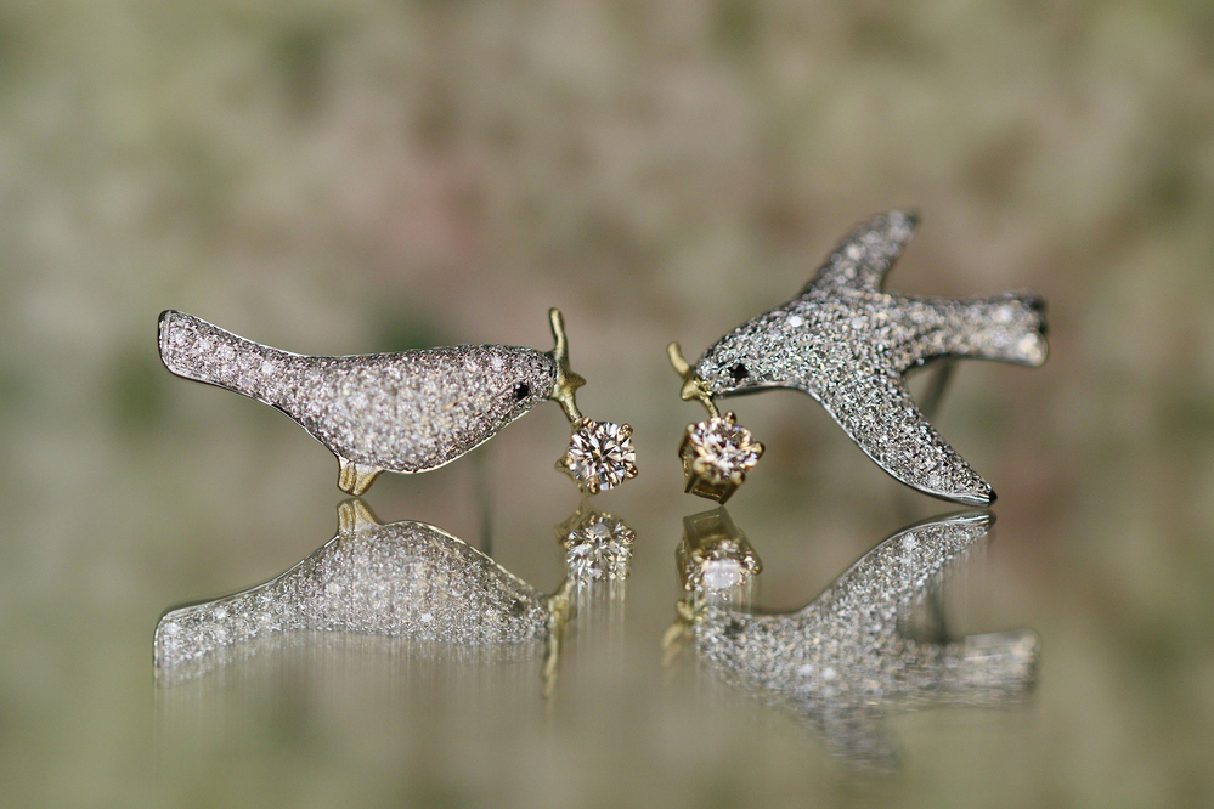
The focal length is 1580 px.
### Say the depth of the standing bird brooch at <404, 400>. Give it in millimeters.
Roughly 88 millimeters from the viewpoint.

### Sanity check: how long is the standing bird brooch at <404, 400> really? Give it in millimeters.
I'd say 27 millimeters.

